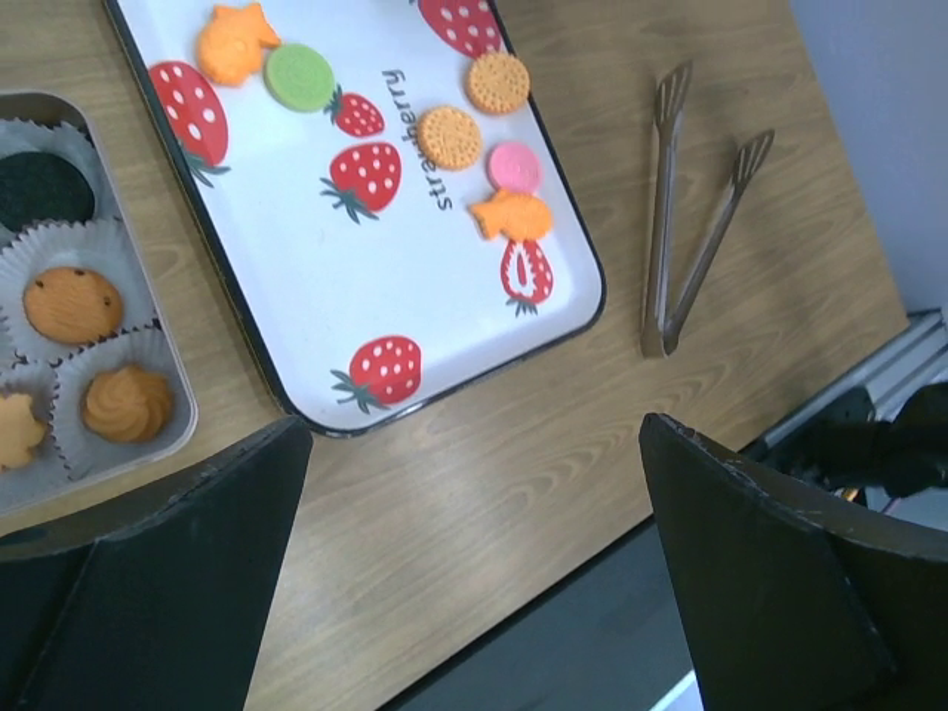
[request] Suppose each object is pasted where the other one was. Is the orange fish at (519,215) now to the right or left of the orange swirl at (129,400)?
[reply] left
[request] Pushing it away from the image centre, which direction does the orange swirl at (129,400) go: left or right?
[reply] left
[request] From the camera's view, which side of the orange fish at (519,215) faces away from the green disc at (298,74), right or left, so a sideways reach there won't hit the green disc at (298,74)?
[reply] right
